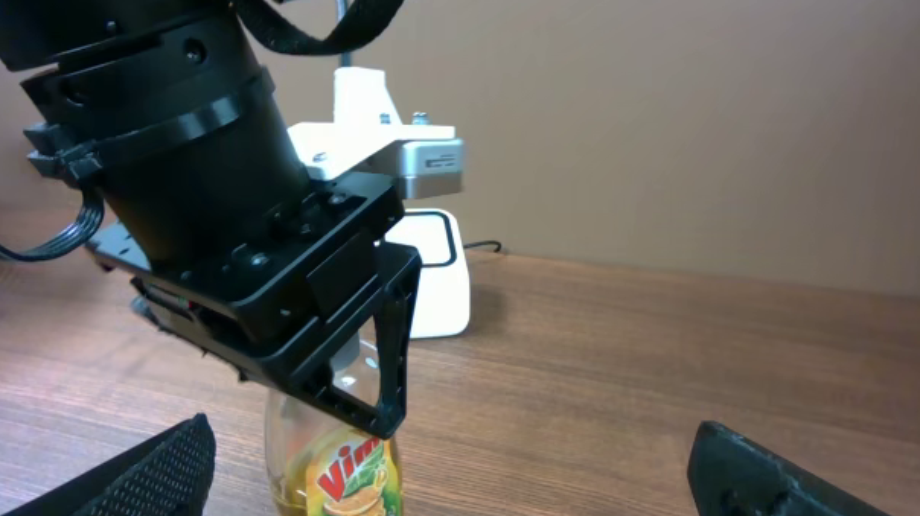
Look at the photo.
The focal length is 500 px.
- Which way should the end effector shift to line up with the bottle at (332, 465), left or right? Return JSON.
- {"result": "left"}
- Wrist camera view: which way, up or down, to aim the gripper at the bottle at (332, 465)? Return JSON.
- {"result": "down"}
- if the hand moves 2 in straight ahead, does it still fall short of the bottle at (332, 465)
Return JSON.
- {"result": true}
